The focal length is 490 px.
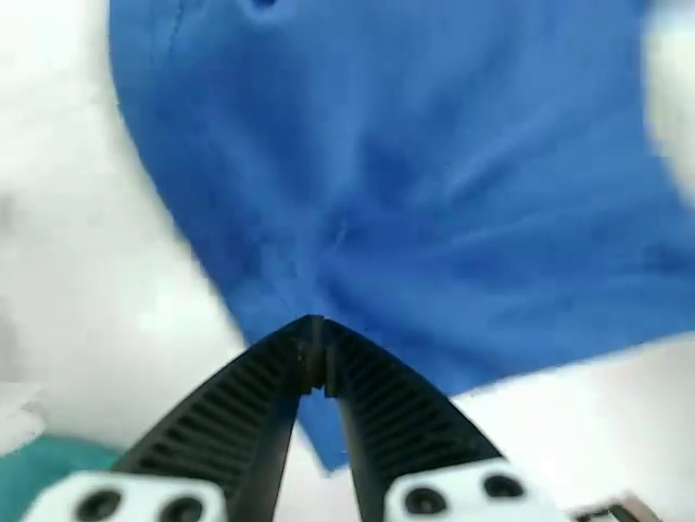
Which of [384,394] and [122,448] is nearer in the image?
[384,394]

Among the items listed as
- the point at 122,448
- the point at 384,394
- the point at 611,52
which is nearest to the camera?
the point at 384,394

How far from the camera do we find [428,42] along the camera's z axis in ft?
0.412

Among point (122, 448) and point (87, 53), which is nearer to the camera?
point (87, 53)

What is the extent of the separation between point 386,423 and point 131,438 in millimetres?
127

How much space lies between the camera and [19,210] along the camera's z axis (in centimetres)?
13.8

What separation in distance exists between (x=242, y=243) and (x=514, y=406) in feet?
0.376

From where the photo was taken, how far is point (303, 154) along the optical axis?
13.6 centimetres

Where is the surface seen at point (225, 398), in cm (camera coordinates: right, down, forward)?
(-2.4, 2.7, 9.7)

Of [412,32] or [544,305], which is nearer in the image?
[412,32]

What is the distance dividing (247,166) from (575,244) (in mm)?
103

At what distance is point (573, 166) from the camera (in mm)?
144

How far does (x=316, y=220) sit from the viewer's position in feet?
0.477

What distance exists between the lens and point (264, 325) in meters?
0.161

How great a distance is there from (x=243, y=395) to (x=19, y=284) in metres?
0.095

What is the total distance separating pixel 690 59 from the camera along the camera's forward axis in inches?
5.16

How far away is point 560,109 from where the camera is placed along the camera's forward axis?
0.136 metres

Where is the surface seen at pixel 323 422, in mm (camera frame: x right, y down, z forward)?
(-9, 59, 179)

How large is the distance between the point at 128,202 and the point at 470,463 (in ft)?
0.367

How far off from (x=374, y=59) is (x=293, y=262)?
0.062m

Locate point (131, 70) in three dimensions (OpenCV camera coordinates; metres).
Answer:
(-0.054, -0.048, 0.124)

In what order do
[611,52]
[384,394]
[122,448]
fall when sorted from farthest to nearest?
[122,448] → [611,52] → [384,394]

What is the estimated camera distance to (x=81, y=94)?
0.412ft
